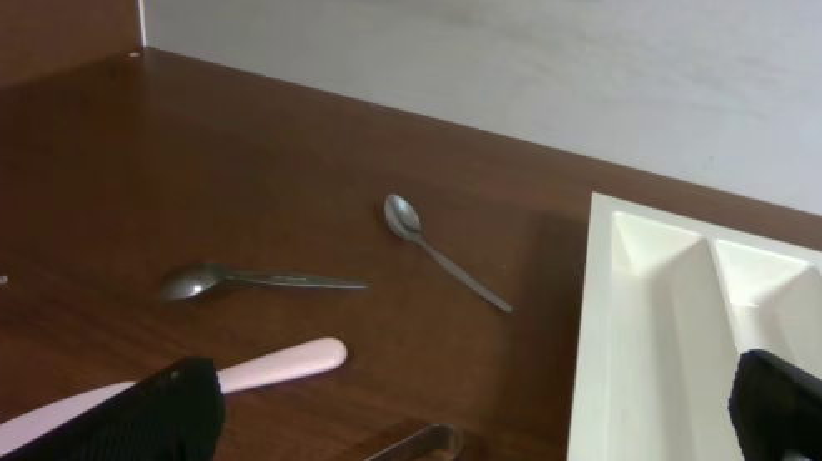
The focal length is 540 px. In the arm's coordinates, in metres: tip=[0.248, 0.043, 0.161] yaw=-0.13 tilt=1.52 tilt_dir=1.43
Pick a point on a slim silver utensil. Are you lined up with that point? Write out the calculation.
Slim silver utensil: pixel (403, 220)
Going straight down, the gripper lands: below the image
Gap right in the image ≈ -0.032 m
Gap up in the image ≈ 0.297 m
Image right, in the arm's axes = (cos(yaw), sin(yaw)) = (cos(-0.13), sin(-0.13)) = (0.992, -0.130)
Image up, in the arm's axes = (-sin(yaw), cos(yaw)) = (0.130, 0.992)
Move = gap right * image right + gap up * image up = -0.032 * (0.992, -0.130) + 0.297 * (0.130, 0.992) = (0.007, 0.299) m
Target = tip + move = (0.248, 0.043) + (0.007, 0.299) = (0.255, 0.342) m
Length of the move = sqrt(0.007^2 + 0.299^2) = 0.299 m
Lined up (within 0.02 m)? 0.299 >= 0.02, so no
